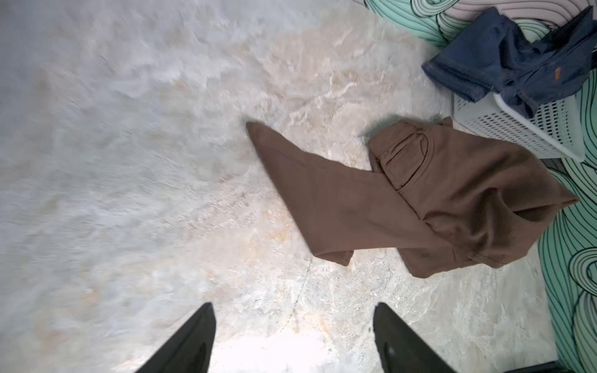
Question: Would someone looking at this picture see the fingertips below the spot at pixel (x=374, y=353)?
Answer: no

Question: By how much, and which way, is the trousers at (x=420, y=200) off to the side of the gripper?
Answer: 22.7 centimeters right

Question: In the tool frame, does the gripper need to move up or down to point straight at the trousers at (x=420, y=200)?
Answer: down

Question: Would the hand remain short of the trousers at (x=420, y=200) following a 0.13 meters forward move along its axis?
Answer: yes

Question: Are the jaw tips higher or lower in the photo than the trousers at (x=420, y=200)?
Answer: lower

